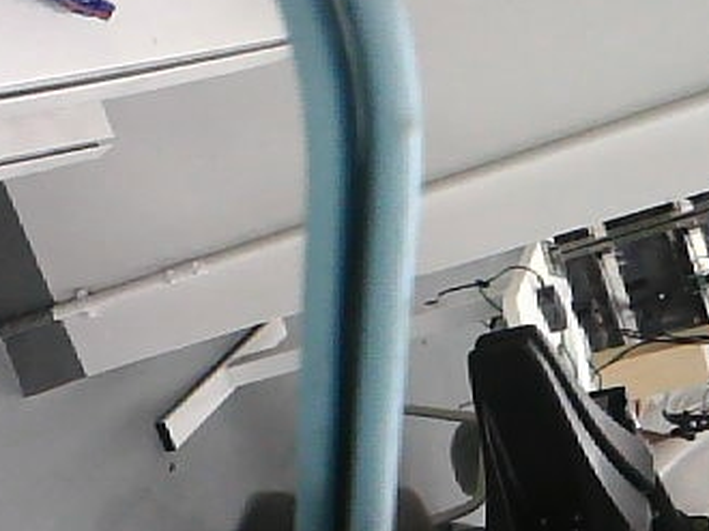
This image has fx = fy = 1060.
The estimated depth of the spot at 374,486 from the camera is 0.3 feet.
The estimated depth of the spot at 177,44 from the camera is 2.7 feet.
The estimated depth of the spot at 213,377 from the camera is 6.7 feet.
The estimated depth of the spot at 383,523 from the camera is 0.3 feet.
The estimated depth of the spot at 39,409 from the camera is 5.3 feet.
